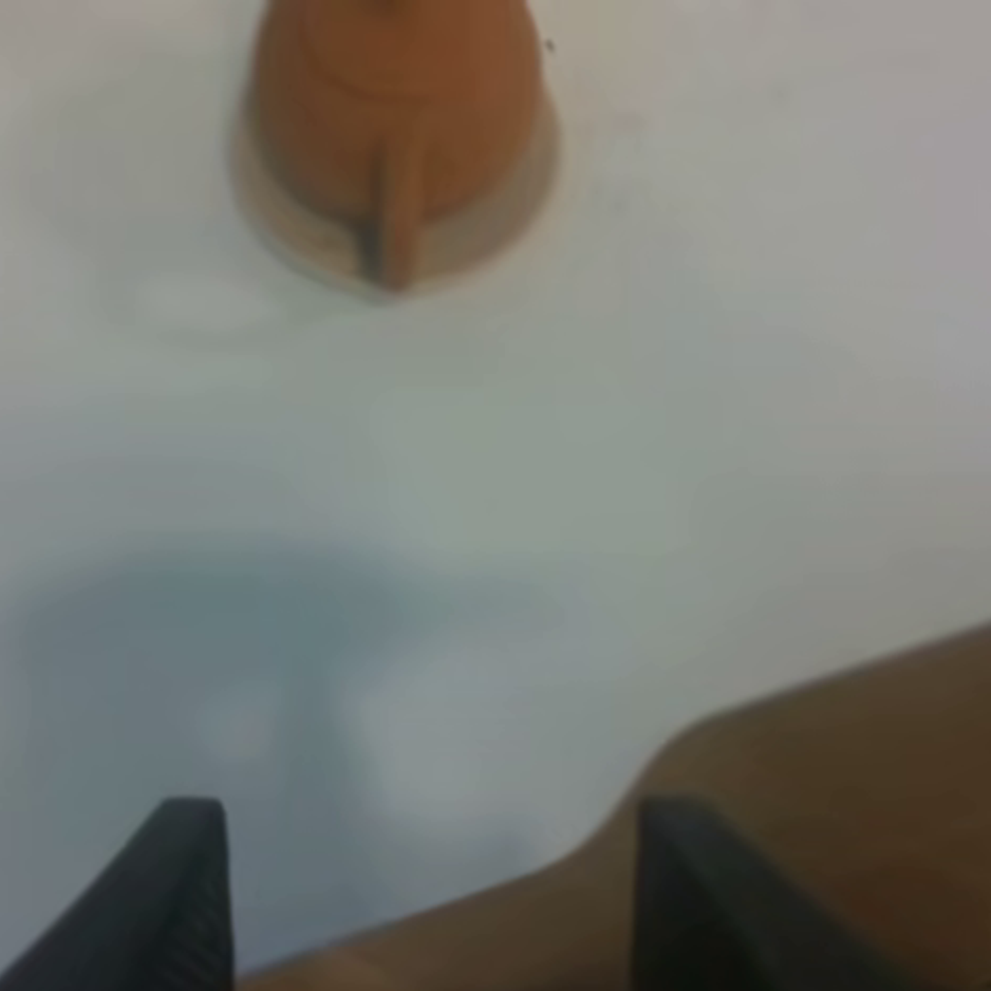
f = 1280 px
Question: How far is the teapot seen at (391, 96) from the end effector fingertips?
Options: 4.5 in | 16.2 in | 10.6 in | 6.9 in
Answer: 10.6 in

